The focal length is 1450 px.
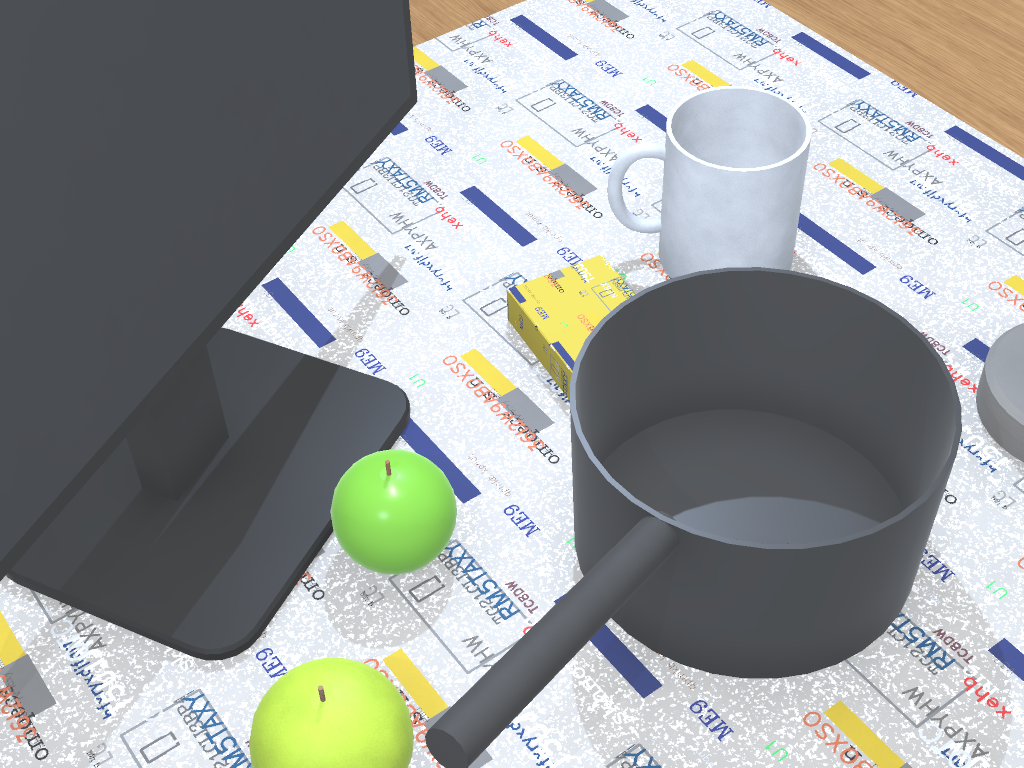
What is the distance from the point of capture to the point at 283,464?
862 mm

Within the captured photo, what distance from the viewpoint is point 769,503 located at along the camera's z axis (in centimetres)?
83.9

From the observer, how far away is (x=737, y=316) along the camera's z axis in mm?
838

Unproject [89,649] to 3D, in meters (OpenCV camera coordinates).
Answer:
(-0.229, 0.144, 0.786)

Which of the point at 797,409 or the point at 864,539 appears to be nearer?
the point at 864,539

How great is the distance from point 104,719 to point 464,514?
22.8 centimetres

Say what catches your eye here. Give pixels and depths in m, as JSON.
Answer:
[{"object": "monitor", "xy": [144, 271], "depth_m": 0.727}]

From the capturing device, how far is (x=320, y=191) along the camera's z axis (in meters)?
0.872

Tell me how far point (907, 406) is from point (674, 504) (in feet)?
0.468

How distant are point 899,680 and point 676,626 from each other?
12.3 cm

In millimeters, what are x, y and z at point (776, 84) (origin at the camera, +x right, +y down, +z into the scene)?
(208, -236, 1139)

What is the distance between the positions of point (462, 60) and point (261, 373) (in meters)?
0.382

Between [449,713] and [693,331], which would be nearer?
[449,713]

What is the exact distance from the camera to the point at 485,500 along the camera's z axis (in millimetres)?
851

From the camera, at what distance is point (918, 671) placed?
2.502 ft

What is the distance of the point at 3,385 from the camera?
65.1 cm

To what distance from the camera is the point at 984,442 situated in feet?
2.863

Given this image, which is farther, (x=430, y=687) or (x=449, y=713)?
(x=430, y=687)
